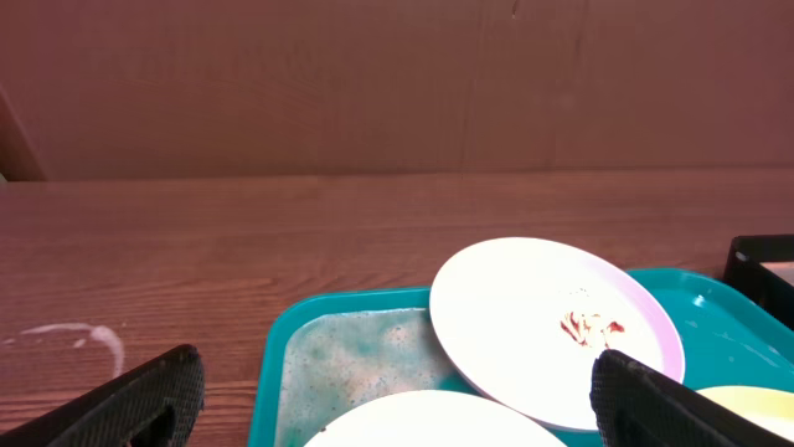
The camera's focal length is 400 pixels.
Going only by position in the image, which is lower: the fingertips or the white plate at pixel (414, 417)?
The white plate at pixel (414, 417).
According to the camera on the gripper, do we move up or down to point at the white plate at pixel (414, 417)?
Down.
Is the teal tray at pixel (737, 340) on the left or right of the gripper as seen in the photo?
Right.
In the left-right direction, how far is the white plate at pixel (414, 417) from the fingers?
0.9 cm right.
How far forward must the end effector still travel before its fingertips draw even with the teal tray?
Approx. 18.4 cm.
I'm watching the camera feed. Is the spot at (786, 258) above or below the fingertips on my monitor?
Above.
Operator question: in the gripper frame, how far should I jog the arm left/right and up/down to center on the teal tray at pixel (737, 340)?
28.0 cm right and 15.9 cm down.
